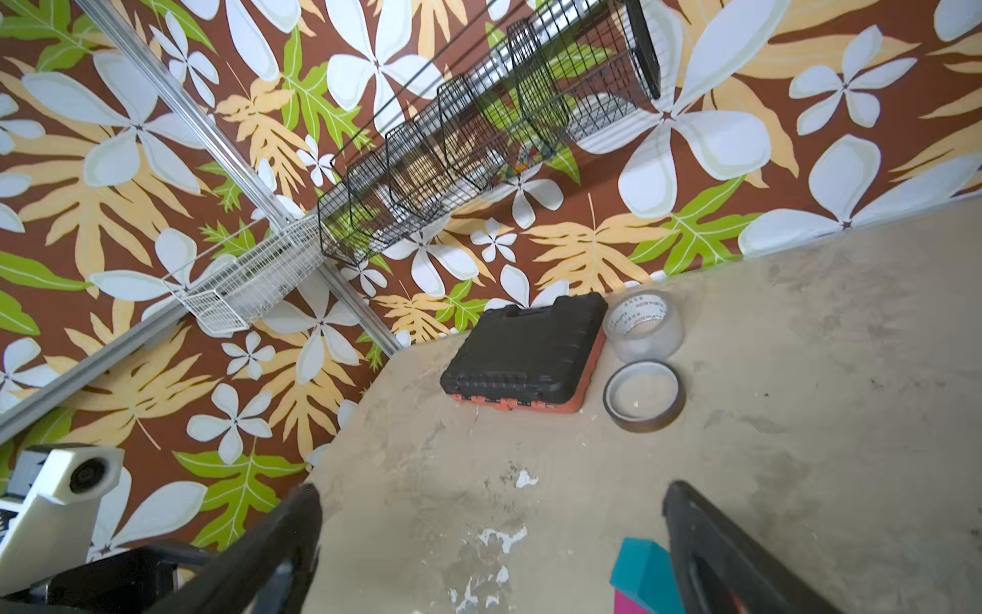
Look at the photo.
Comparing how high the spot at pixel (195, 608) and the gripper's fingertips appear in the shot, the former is lower.
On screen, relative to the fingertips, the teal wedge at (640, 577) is lower.
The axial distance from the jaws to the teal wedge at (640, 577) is 5.5 cm.
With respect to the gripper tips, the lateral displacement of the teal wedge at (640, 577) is 9.3 cm to the right.
